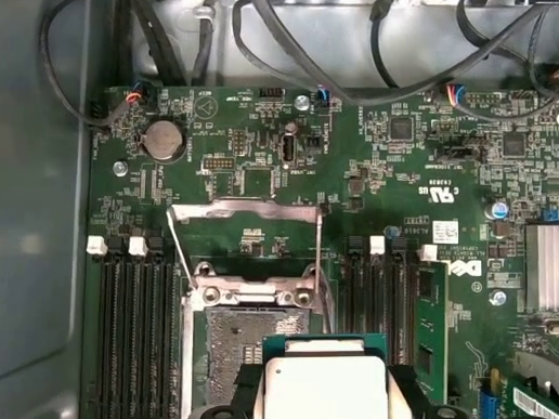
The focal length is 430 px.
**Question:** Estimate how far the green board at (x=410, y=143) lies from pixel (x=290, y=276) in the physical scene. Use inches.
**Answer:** 3.6 inches

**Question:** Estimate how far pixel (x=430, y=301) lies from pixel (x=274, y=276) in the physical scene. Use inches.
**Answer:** 3.0 inches

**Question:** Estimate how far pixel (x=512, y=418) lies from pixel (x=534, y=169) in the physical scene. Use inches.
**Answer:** 5.9 inches

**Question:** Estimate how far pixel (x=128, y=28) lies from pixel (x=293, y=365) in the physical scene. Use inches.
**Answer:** 8.2 inches

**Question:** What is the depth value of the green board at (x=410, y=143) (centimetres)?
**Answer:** 22.0 centimetres

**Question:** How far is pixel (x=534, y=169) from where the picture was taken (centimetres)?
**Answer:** 21.4 centimetres

